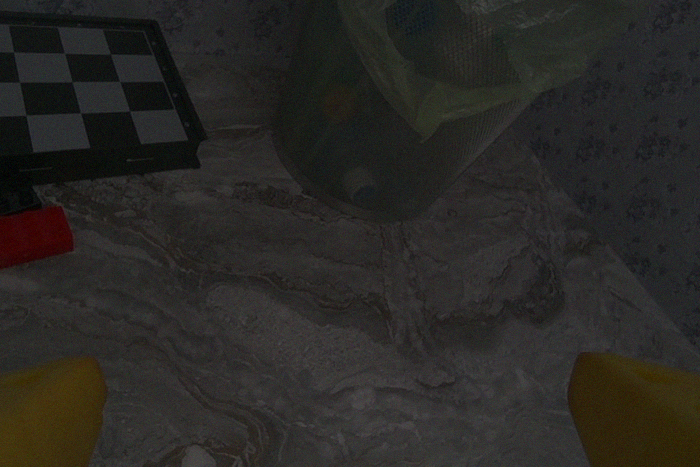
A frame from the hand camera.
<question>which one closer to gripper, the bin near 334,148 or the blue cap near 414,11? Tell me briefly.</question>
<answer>The blue cap is the nearer one.</answer>
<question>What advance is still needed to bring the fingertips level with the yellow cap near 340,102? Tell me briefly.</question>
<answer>331 mm from the fingertips.</answer>
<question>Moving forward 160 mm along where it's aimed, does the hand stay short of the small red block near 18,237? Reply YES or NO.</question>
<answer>YES</answer>
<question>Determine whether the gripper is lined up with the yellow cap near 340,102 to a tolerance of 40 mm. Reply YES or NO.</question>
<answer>YES</answer>
